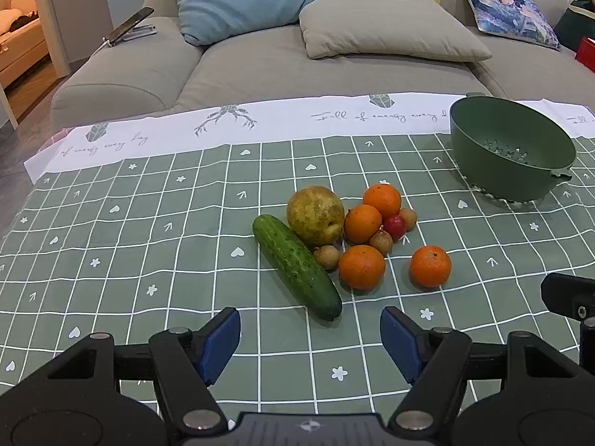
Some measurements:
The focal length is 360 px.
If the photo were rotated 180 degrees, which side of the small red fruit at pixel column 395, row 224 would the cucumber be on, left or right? Right
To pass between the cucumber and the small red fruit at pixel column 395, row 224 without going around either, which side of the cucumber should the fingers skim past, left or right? Right
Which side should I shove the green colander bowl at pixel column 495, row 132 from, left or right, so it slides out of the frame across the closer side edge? Left
